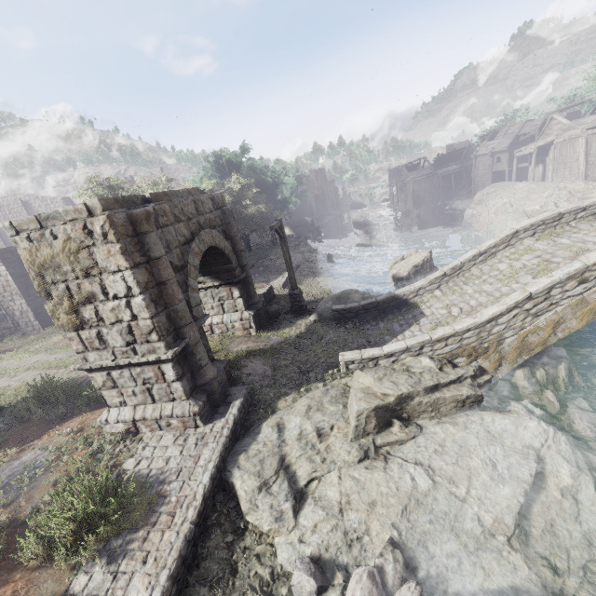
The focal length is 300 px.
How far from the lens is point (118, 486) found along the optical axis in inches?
270

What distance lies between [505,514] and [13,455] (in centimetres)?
1234

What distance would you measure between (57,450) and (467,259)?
583 inches

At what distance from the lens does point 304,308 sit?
1516 centimetres

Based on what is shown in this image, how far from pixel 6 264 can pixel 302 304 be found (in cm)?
1949

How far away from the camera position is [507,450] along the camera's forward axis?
22.6 feet

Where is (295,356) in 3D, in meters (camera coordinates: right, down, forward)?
(-0.09, 2.21, 11.31)

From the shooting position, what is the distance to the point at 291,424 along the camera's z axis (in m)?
8.00

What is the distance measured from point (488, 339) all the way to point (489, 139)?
54.0 m

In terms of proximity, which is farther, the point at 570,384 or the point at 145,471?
the point at 570,384

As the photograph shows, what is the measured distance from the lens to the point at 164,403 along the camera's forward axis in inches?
320

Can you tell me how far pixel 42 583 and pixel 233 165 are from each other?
121ft

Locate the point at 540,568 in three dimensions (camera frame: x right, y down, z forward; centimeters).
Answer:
(441, 492, 542)

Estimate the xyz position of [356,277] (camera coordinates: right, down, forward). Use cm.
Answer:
(468, -161, 2395)

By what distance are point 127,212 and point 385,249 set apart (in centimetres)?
3139

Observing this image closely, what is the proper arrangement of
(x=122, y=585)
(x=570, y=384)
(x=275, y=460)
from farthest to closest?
(x=570, y=384) → (x=275, y=460) → (x=122, y=585)

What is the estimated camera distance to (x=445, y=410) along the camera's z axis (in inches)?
314

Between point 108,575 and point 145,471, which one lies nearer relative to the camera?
point 108,575

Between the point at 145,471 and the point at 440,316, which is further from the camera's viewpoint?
the point at 440,316

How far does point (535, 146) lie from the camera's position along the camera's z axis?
119 ft

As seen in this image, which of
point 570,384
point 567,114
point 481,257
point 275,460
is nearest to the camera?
point 275,460

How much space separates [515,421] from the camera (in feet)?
24.2

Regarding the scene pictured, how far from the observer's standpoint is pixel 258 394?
31.3 feet
